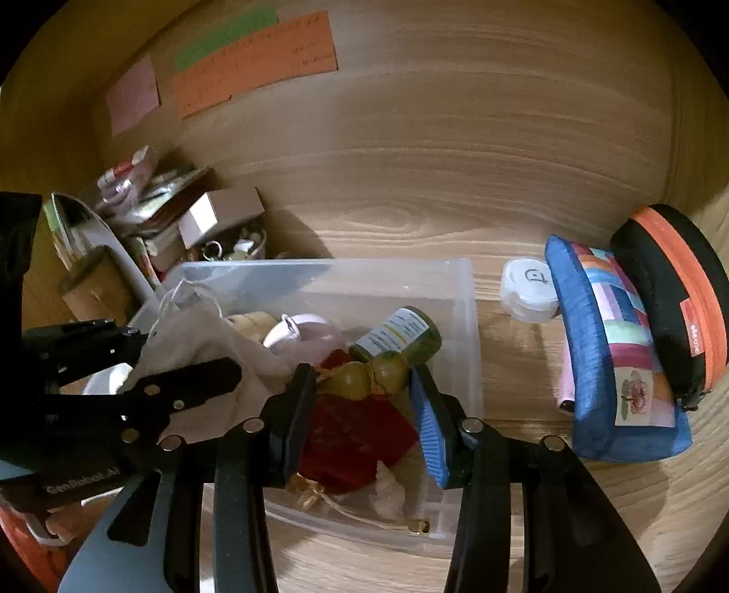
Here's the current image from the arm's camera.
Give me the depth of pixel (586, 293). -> 0.153 m.
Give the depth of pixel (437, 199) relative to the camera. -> 0.239 m.
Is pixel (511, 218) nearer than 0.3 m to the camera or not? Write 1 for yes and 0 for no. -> 1
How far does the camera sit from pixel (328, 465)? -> 0.137 m.
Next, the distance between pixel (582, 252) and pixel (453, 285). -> 0.127 m.
